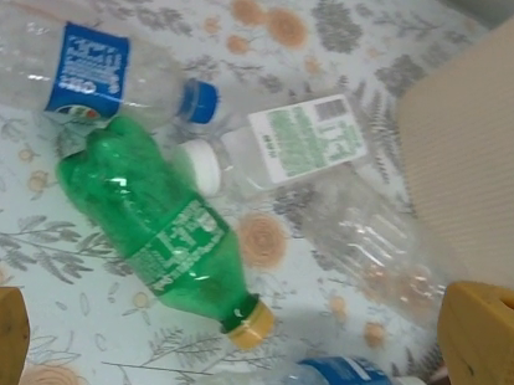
**Between the green bottle located at column 176, row 244 and the blue label located at column 94, row 57, which has the smaller pixel column number, counting from the image's left edge: the green bottle located at column 176, row 244 or the blue label located at column 94, row 57?
(a) the green bottle (b) the blue label**
(b)

**If my eyes are on the green bottle located at column 176, row 244 and I'm where the camera is, should I glance right or left to spot the blue label located at column 94, row 57?
(a) right (b) left**
(b)

